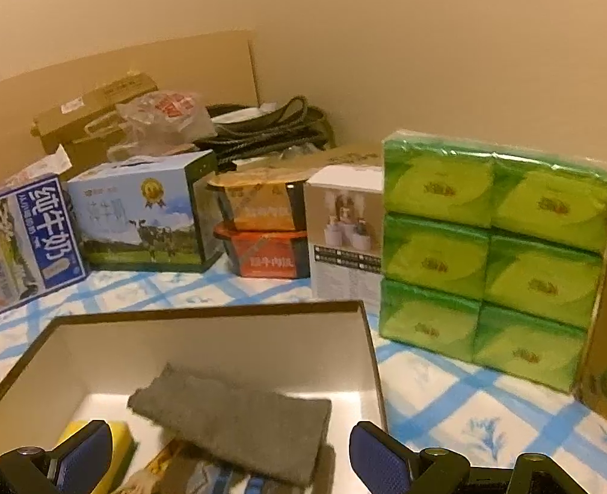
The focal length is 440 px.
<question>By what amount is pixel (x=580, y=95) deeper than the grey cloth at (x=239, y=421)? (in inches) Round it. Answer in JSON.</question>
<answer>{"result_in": 16}</answer>
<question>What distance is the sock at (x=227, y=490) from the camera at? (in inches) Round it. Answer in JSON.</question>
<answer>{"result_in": 13}</answer>
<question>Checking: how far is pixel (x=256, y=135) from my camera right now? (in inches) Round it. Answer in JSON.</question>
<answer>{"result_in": 53}</answer>
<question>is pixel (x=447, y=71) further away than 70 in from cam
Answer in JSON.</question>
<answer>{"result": false}</answer>
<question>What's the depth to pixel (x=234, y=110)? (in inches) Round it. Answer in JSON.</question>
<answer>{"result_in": 64}</answer>
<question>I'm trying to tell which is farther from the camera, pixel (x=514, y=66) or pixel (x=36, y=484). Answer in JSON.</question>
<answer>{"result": "pixel (x=514, y=66)"}</answer>
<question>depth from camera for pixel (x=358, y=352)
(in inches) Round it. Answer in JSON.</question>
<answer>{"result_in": 18}</answer>
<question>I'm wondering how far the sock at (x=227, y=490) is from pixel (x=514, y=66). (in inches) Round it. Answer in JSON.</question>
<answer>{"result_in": 41}</answer>
